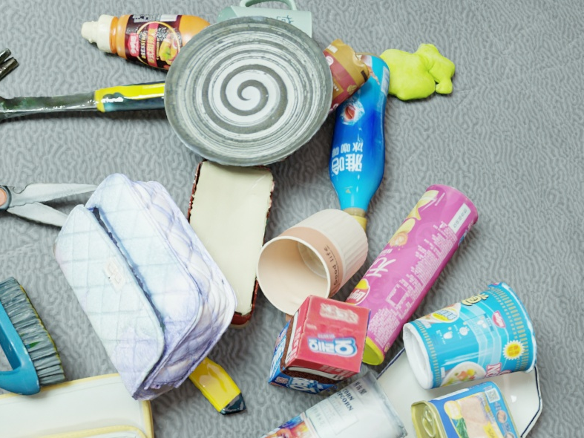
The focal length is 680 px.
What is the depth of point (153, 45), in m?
0.747
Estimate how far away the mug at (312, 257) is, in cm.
71.4
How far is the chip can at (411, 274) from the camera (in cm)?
75.3
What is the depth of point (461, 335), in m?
0.647
